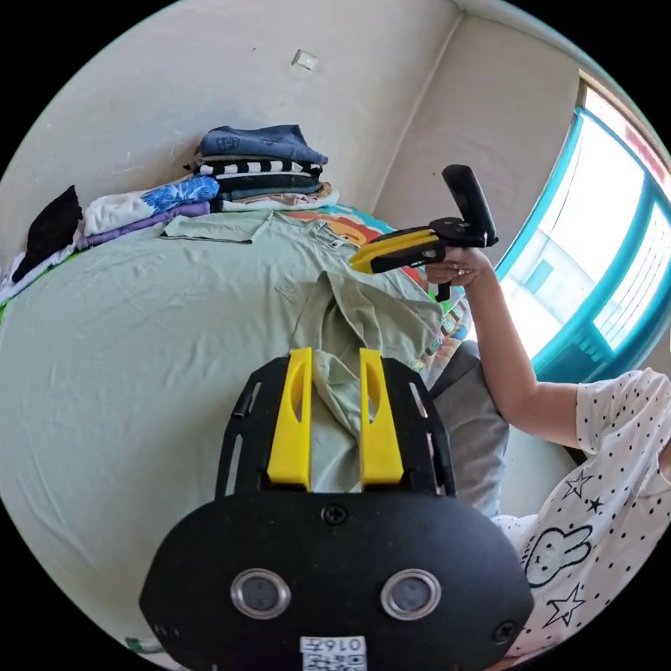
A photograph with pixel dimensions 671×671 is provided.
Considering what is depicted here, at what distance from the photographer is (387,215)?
5.434ft

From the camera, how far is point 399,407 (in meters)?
0.08

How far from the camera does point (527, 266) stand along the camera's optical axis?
1.36 m

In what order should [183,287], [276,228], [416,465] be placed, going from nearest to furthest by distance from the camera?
1. [416,465]
2. [183,287]
3. [276,228]

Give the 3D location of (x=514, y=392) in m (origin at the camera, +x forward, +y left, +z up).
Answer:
(0.320, -0.356, -0.110)

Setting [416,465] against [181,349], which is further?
[181,349]

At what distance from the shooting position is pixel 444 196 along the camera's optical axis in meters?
1.34

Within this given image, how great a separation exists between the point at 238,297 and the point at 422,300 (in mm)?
389

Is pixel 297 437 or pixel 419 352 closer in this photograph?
pixel 297 437

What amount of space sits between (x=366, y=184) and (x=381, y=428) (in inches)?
72.97

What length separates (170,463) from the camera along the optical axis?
0.463 feet

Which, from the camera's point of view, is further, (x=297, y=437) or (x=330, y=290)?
(x=330, y=290)

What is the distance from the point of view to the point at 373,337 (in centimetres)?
32.6

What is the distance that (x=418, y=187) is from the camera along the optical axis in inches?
55.38

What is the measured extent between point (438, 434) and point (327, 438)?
0.16m

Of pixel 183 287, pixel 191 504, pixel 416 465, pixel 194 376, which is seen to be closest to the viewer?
pixel 416 465

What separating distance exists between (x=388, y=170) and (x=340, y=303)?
1.76 meters

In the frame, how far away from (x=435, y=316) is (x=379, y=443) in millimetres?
397

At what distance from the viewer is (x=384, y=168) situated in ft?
4.56

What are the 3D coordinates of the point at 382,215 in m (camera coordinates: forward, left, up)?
(1.671, -0.405, 1.058)

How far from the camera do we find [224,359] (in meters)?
0.24

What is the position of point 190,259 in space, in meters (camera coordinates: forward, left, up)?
(0.374, 0.304, 0.162)

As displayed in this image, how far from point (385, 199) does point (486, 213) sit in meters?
1.74
